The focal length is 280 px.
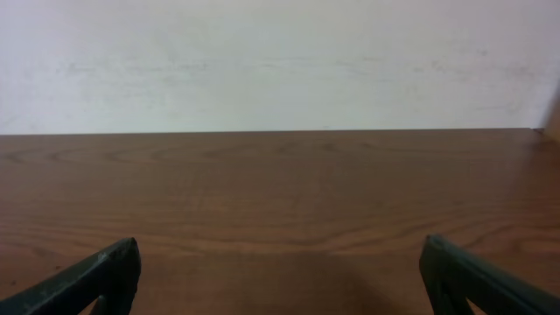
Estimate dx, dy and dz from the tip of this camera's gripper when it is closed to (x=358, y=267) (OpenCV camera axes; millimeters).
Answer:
(87, 85, 209)

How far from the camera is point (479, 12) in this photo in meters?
0.506

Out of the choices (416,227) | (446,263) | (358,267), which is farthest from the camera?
(416,227)

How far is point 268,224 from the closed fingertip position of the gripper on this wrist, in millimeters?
275

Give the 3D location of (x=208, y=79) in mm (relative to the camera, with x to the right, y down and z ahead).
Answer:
(-138, -155, 570)

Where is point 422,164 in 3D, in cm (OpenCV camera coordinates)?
(25.0, 1.5, 48.8)

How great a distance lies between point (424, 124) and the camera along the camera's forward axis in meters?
0.609

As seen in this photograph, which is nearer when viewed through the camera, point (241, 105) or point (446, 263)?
point (446, 263)

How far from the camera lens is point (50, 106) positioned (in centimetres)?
60.5

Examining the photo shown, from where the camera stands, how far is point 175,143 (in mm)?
580

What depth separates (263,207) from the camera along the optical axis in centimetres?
39.5

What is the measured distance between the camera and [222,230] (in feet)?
1.170

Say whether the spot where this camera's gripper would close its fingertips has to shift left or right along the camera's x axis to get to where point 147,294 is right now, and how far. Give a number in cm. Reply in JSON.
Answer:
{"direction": "left", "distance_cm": 12.9}

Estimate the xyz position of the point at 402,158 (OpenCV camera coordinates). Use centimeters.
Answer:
(22.5, 0.5, 50.7)

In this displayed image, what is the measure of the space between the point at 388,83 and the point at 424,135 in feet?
0.443

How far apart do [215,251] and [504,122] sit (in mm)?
652

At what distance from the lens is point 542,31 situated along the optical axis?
0.520 meters

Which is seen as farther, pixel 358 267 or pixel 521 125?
pixel 521 125

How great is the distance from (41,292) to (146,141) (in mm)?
578

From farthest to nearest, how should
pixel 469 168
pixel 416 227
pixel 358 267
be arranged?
1. pixel 469 168
2. pixel 416 227
3. pixel 358 267

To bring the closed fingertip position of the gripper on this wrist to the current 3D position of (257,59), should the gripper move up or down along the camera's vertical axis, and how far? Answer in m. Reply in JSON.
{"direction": "up", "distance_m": 0.222}

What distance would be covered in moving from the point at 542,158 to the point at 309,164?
0.413 meters

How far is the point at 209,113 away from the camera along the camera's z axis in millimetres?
605

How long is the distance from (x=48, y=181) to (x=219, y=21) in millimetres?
400

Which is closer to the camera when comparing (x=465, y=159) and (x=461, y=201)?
(x=461, y=201)

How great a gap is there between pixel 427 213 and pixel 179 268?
1.043 feet

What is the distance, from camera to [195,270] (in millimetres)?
303
